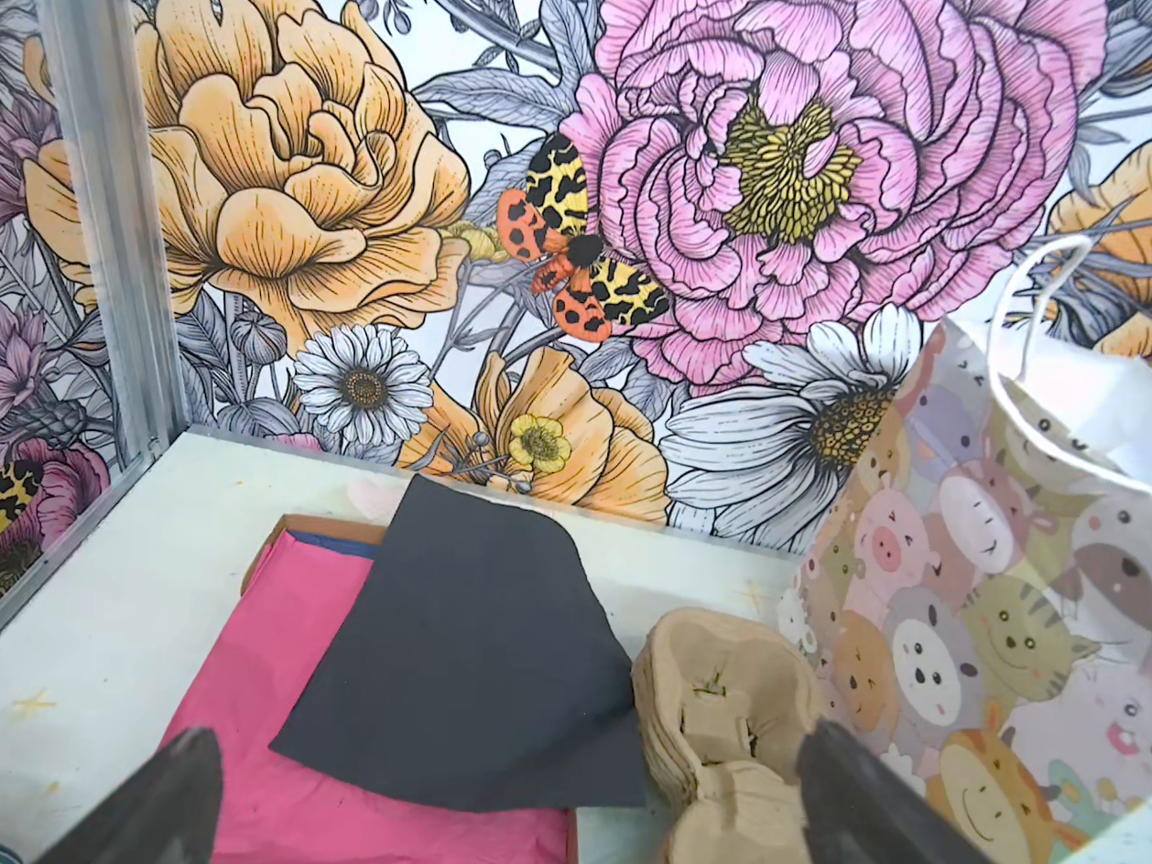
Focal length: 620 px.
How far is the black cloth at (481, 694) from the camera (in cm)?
37.2
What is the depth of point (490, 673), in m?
0.373
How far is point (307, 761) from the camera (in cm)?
32.2
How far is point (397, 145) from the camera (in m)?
0.459
